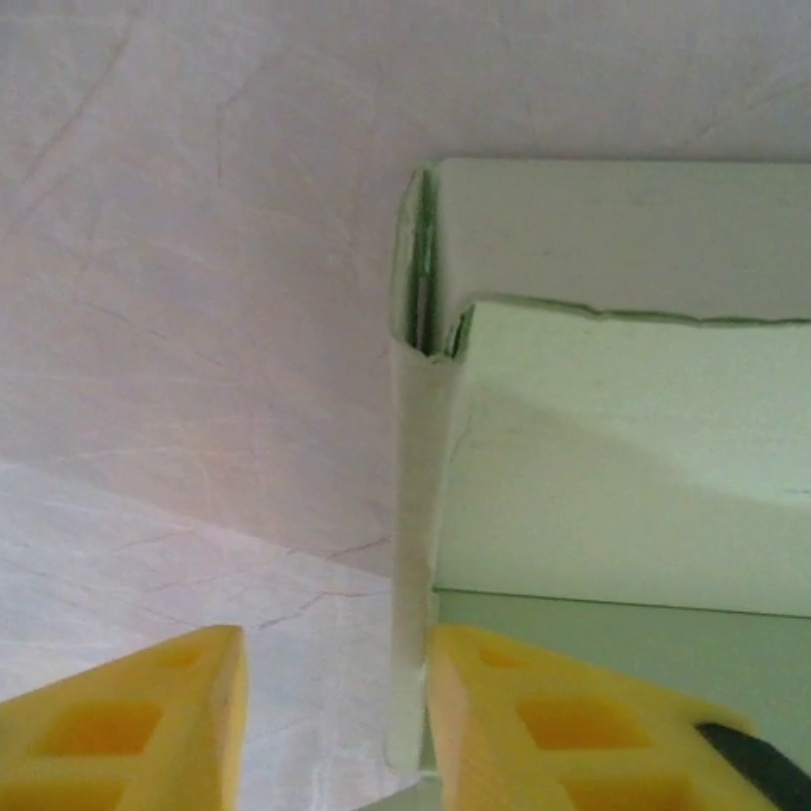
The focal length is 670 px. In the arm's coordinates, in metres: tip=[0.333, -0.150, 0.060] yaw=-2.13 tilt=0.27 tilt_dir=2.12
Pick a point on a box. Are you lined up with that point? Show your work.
Box: pixel (639, 345)
Where the gripper would land: (363, 446)
Error right in the picture ≈ 0.041 m
Error up in the picture ≈ 0.030 m
Picture right, in the arm's axes = (cos(yaw), sin(yaw)) = (cos(-2.13), sin(-2.13)) = (-0.531, -0.848)
Picture up, in the arm's axes = (-sin(yaw), cos(yaw)) = (0.848, -0.531)
Move = error right × picture right + error up × picture up = 0.041 × (-0.531, -0.848) + 0.030 × (0.848, -0.531) = (0.004, -0.051) m
New position = tip + move = (0.333, -0.150) + (0.004, -0.051) = (0.337, -0.201) m
Distance to move = √(0.004² + (-0.051)²) = 0.051 m
Lined up (within 0.02 m)? 0.051 ≥ 0.02, so no
